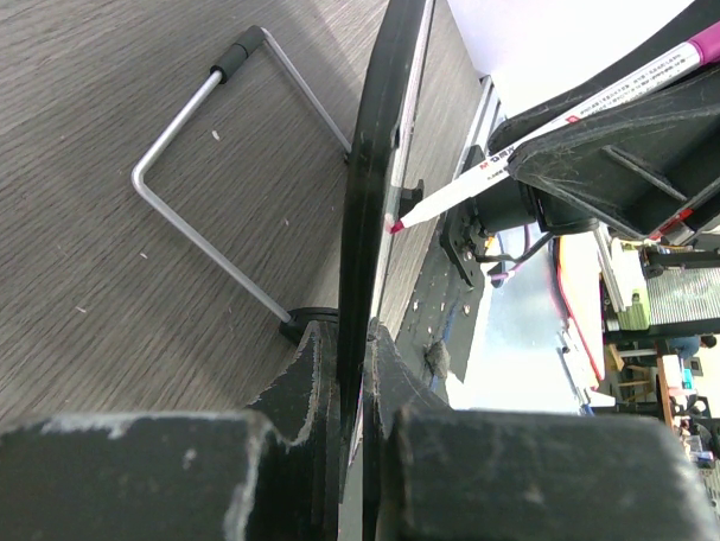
<question>What depth would a depth sensor at the camera report for the surface at (499,90)?</question>
<answer>72.0 cm</answer>
<question>What's the depth of the surface at (97,40) in this frame?</question>
<answer>19.6 cm</answer>
<question>Ranking the surface at (527,460) and the surface at (437,65) by distance from the camera, which comes out farther?</question>
<answer>the surface at (437,65)</answer>
<question>Estimate how far the surface at (362,288) lies from the surface at (661,329) in the physical scene.</question>
<answer>266.0 cm</answer>
<question>Compute the norm of the vector from the surface at (97,40) to the surface at (61,358).</question>
<answer>13.3 cm</answer>
<question>Which is at a greater distance from the camera, the surface at (61,358) or the surface at (661,329)?</question>
<answer>the surface at (661,329)</answer>
